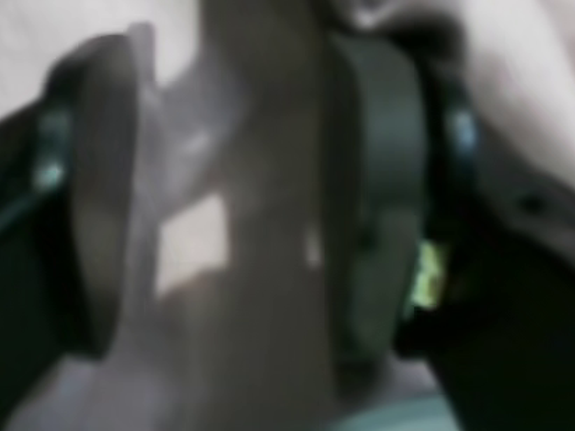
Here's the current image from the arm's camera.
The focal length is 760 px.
[request] What's the depth to pixel (179, 365)? No need to be exact. Spell it out.
[reply] One hundred twenty-eight millimetres
[request] How do pixel (104, 391) and pixel (13, 167) compare, which is closer to the camera?
[reply] Pixel (13, 167)
[request] Work out how far pixel (277, 405) is from pixel (283, 354). No need to be exact. Spell it out.
[reply] Eight millimetres
[request] how far is it pixel (179, 365) to pixel (13, 167)
No need to be exact. Spell it out.
[reply] Fifty-three millimetres
[request] how far away is pixel (11, 79) from the camera in this shot
No need to be exact. Spell it out.
[reply] One hundred thirty-one millimetres
